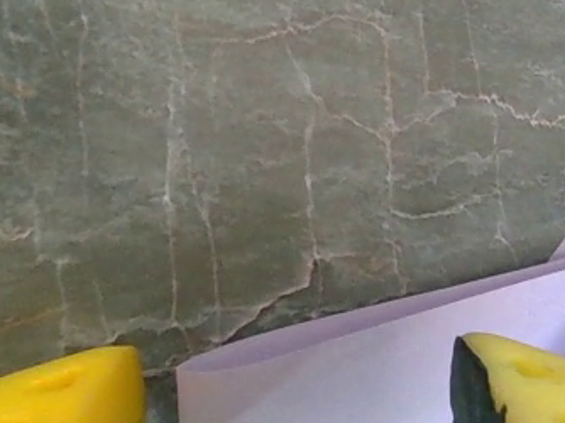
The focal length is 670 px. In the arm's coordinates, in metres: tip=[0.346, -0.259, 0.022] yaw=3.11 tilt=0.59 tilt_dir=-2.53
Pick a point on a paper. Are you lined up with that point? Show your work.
Paper: at (317, 420)
Going straight down, the gripper lands at: (276, 346)
Error right in the image ≈ 0.006 m
Error up in the image ≈ -0.014 m
Image right, in the arm's axes = (cos(yaw), sin(yaw)) = (cos(3.11), sin(3.11)) = (-1.000, 0.032)
Image up, in the arm's axes = (-sin(yaw), cos(yaw)) = (-0.032, -1.000)
Move = error right × image right + error up × image up = 0.006 × (-1.000, 0.032) + (-0.014) × (-0.032, -1.000) = (-0.006, 0.014) m
Target = tip + move = (0.346, -0.259) + (-0.006, 0.014) = (0.340, -0.245) m
Distance to move = √((-0.006)² + 0.014²) = 0.015 m
Lined up (within 0.02 m)? 0.015 < 0.02, so yes
